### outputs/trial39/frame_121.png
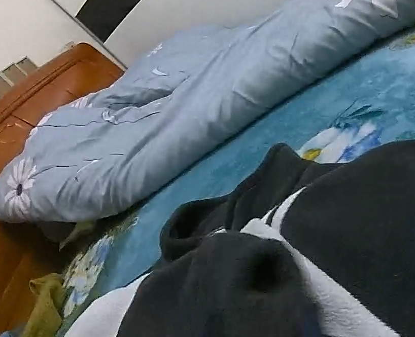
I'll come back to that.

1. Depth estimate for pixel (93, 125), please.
80.7 cm
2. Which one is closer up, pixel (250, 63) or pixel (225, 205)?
pixel (225, 205)
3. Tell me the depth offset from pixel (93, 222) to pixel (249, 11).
69.0 cm
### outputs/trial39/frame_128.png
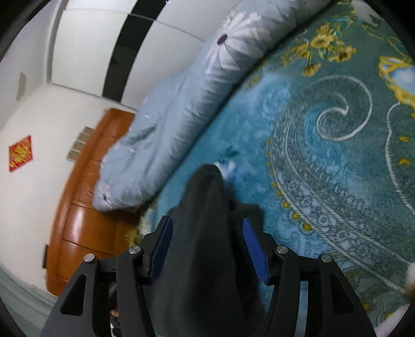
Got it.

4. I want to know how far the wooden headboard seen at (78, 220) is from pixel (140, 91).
139.3 cm
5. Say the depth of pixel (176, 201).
42.2 cm
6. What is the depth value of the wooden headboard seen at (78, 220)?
76.7 cm
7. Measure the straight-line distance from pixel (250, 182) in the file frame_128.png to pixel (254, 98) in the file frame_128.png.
14.3 cm
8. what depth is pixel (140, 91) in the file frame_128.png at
143.0 cm
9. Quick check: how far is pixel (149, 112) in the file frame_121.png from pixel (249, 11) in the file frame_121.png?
100.2 cm
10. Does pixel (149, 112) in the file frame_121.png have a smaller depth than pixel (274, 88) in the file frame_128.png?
no
